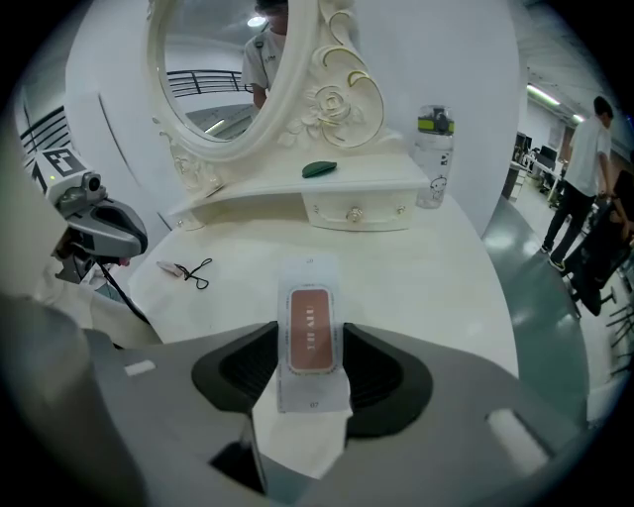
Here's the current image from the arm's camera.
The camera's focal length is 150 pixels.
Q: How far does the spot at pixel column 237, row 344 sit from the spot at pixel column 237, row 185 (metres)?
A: Somewhere around 0.332 m.
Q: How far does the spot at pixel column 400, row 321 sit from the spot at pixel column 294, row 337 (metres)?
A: Somewhere around 0.108 m.
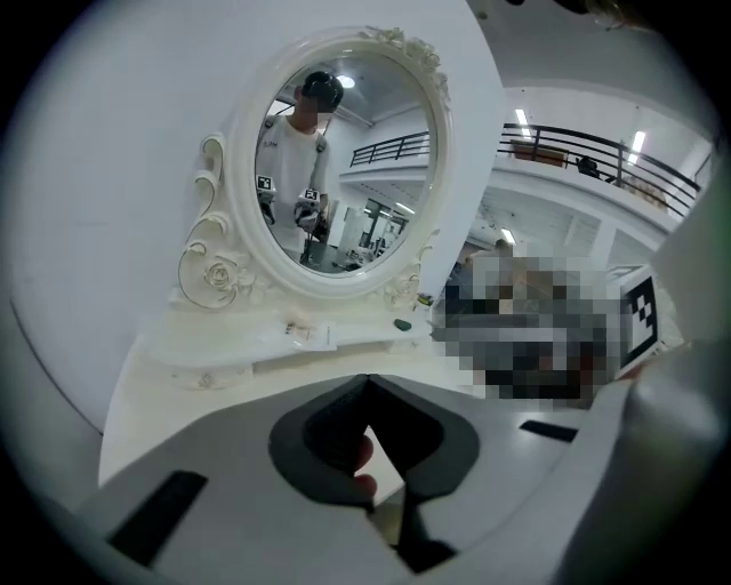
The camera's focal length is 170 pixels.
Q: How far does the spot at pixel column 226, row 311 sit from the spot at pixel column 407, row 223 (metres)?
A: Somewhere around 0.534 m.
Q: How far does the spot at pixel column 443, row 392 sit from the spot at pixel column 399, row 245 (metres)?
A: Somewhere around 0.481 m.
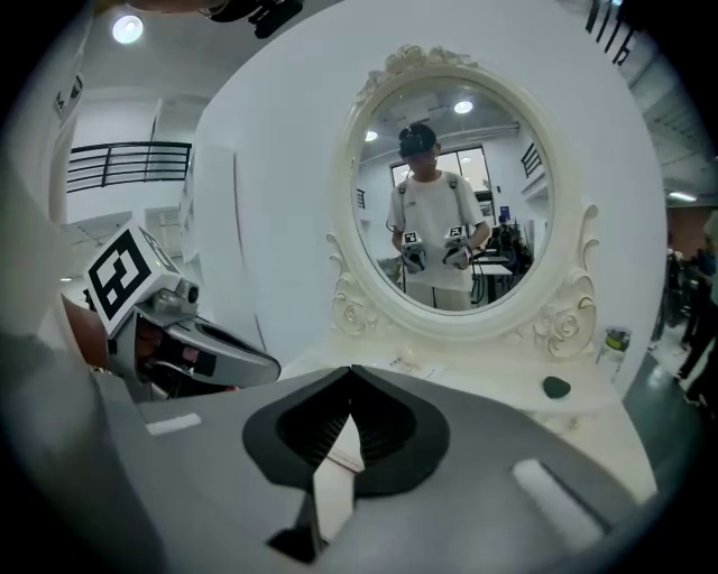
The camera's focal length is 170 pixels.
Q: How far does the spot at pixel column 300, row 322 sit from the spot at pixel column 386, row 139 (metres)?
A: Somewhere around 0.715 m.
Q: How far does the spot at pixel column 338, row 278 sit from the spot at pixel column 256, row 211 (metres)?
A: Somewhere around 0.618 m.
